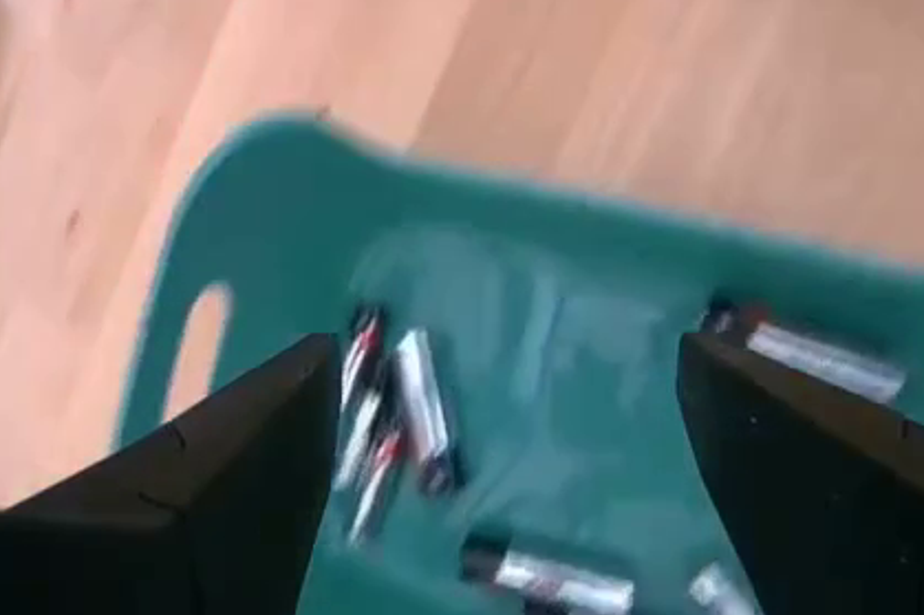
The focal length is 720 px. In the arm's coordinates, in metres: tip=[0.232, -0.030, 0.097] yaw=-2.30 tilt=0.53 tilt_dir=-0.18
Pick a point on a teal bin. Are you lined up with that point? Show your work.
Teal bin: pixel (556, 281)
Spot straight below the gripper: (587, 341)
Offset right in the picture ≈ -0.010 m
Offset up in the picture ≈ 0.018 m
Picture right, in the arm's axes = (cos(yaw), sin(yaw)) = (cos(-2.30), sin(-2.30)) = (-0.666, -0.746)
Picture up, in the arm's axes = (-sin(yaw), cos(yaw)) = (0.746, -0.666)
Move = offset right * picture right + offset up * picture up = -0.010 * (-0.666, -0.746) + 0.018 * (0.746, -0.666) = (0.020, -0.005) m
New position = tip + move = (0.232, -0.030) + (0.020, -0.005) = (0.252, -0.035) m
Distance to move = sqrt(0.020^2 + (-0.005)^2) = 0.021 m
Lined up (within 0.02 m)? 0.021 >= 0.02, so no
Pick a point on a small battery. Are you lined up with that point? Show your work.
Small battery: pixel (856, 371)
Spot straight below the gripper: (587, 341)
Offset right in the picture ≈ 0.072 m
Offset up in the picture ≈ -0.007 m
Picture right, in the arm's axes = (cos(yaw), sin(yaw)) = (cos(-2.30), sin(-2.30)) = (-0.666, -0.746)
Picture up, in the arm's axes = (-sin(yaw), cos(yaw)) = (0.746, -0.666)
Move = offset right * picture right + offset up * picture up = 0.072 * (-0.666, -0.746) + (-0.007) * (0.746, -0.666) = (-0.053, -0.049) m
New position = tip + move = (0.232, -0.030) + (-0.053, -0.049) = (0.179, -0.079) m
Distance to move = sqrt((-0.053)^2 + (-0.049)^2) = 0.072 m
Lined up (within 0.02 m)? 0.072 >= 0.02, so no
